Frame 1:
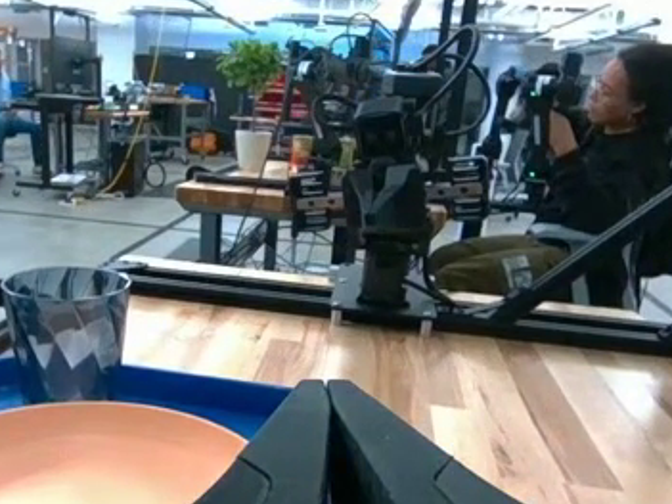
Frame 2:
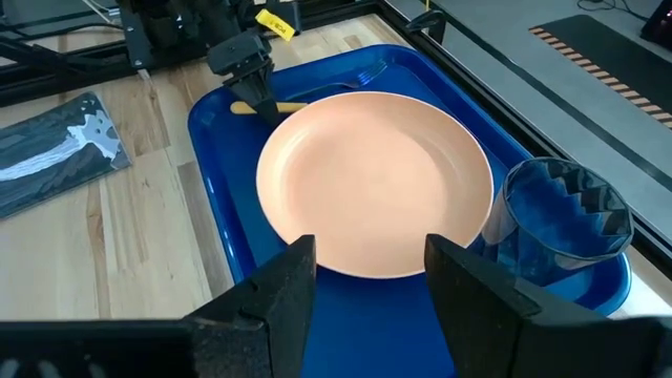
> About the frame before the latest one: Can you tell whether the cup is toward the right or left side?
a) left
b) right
a)
